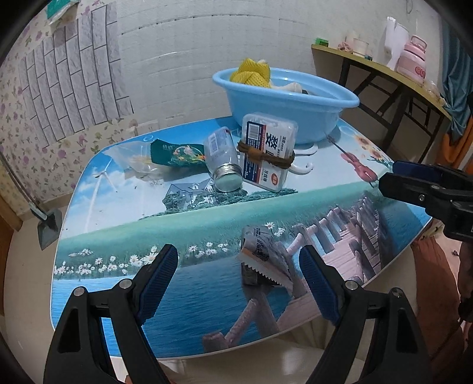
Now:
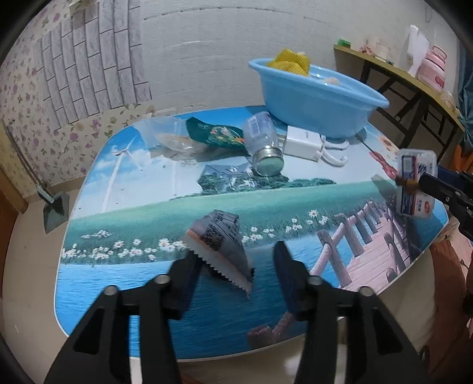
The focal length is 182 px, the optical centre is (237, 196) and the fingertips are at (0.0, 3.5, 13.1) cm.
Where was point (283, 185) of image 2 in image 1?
[241, 199]
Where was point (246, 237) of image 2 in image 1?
[201, 252]
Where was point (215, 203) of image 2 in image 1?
[175, 221]
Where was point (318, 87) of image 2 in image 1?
[276, 97]
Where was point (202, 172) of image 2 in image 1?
[167, 192]
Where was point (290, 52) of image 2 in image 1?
[250, 62]
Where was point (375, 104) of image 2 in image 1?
[341, 106]
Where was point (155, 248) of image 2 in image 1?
[127, 263]
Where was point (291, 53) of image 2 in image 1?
[251, 63]
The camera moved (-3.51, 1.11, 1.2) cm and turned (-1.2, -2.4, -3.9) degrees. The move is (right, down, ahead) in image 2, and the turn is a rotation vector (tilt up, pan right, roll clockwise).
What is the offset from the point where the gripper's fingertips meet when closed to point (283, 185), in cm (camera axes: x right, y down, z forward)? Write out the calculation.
In image 1: (241, 199)
Lens distortion: small
Without the rotation = (241, 199) rotated by (1.2, 2.4, 3.9) degrees = (249, 196)
Shift in x = 249 - 283 = -34 px
Pixels from centre = 249 - 237 = 12 px
Depth = (focal length * move right - pixels from centre * move ahead) / shift = (182 * (-3.51) - 12 * 1.2) / (-34) = (-638.82 - 14.4) / (-34) = -653.22 / (-34) = 19.2 cm
Right of the camera ≈ 5.0 cm
Down from the camera ≈ -1.3 cm
From the fingertips = (right, down, depth) - fingertips = (5.0, -1.3, 19.2) - (0.0, 3.5, 13.1) = (5.0, -4.8, 6.1) cm
If I closed now, would that point be between the fingertips? no
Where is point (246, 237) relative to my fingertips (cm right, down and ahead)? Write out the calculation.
In image 1: (201, 252)
Lens distortion: small
Without the rotation = (201, 252) rotated by (1.2, 2.4, 3.9) degrees = (206, 245)
Shift in x = 206 - 246 = -40 px
Pixels from centre = 206 - 237 = -31 px
Depth = (focal length * move right - pixels from centre * move ahead) / shift = (182 * (-3.51) - (-31) * 1.2) / (-40) = (-638.82 - (-37.2)) / (-40) = -601.62 / (-40) = 15.0 cm
Right of the camera = (x - centre x) * depth / focal length = (246 - 237) * 15.0 / 182 = 0.7 cm
Down from the camera = (y - centre y) * depth / focal length = (237 - 196) * 15.0 / 182 = 3.4 cm
From the fingertips = (right, down, depth) - fingertips = (0.7, 3.4, 15.0) - (0.0, 3.5, 13.1) = (0.7, -0.1, 1.9) cm
If I closed now, would that point be between the fingertips? no
